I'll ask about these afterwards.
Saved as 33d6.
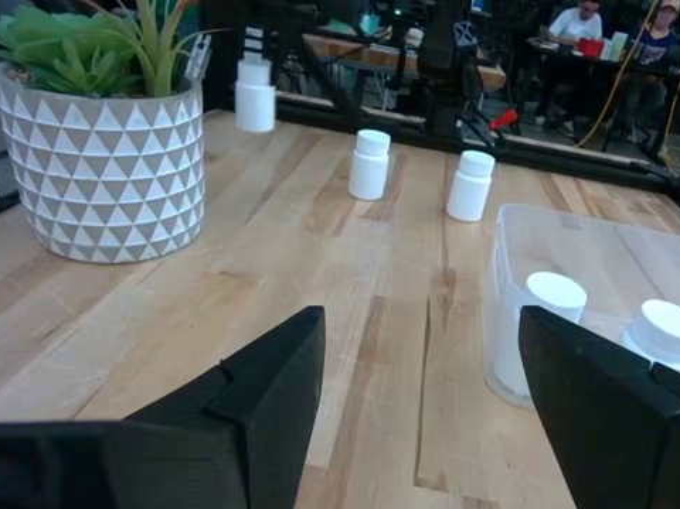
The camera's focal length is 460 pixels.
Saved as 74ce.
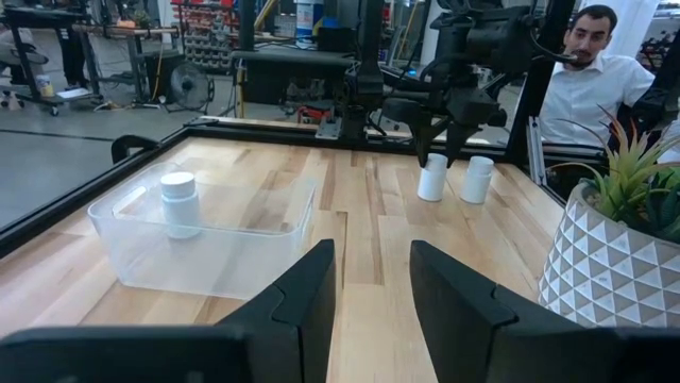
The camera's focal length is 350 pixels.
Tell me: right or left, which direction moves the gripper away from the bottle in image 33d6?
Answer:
Left.
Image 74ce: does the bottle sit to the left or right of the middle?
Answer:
Left.
